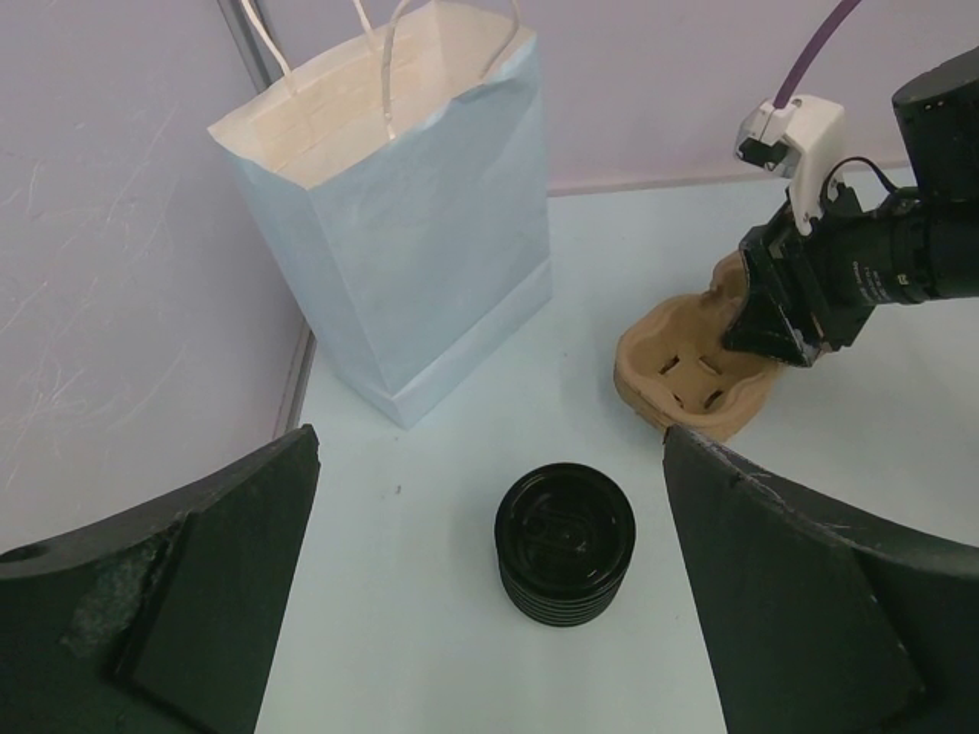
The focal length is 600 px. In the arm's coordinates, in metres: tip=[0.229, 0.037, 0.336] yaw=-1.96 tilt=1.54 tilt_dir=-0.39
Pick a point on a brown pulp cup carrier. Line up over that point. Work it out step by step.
Brown pulp cup carrier: pixel (678, 375)
Spot straight below the gripper: (553, 686)
Error right in the picture ≈ 0.121 m
Error up in the picture ≈ 0.225 m
Picture right, in the arm's axes = (cos(yaw), sin(yaw)) = (cos(-1.96), sin(-1.96)) = (-0.379, -0.925)
Picture up, in the arm's axes = (-sin(yaw), cos(yaw)) = (0.925, -0.379)
Move = error right · picture right + error up · picture up = 0.121 · (-0.379, -0.925) + 0.225 · (0.925, -0.379) = (0.162, -0.197) m
New position = tip + move = (0.229, 0.037) + (0.162, -0.197) = (0.391, -0.160) m
Length of the move = √(0.162² + (-0.197)²) = 0.255 m
Lined up before the move (within 0.02 m)? 0.255 ≥ 0.02, so no
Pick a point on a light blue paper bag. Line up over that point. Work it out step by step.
Light blue paper bag: pixel (392, 179)
Spot straight below the gripper: (553, 686)
Error right in the picture ≈ -0.070 m
Error up in the picture ≈ 0.239 m
Picture right, in the arm's axes = (cos(yaw), sin(yaw)) = (cos(-1.96), sin(-1.96)) = (-0.379, -0.925)
Picture up, in the arm's axes = (-sin(yaw), cos(yaw)) = (0.925, -0.379)
Move = error right · picture right + error up · picture up = -0.070 · (-0.379, -0.925) + 0.239 · (0.925, -0.379) = (0.248, -0.026) m
New position = tip + move = (0.229, 0.037) + (0.248, -0.026) = (0.477, 0.011) m
Length of the move = √(0.248² + (-0.026)²) = 0.249 m
Lined up before the move (within 0.02 m)? 0.249 ≥ 0.02, so no
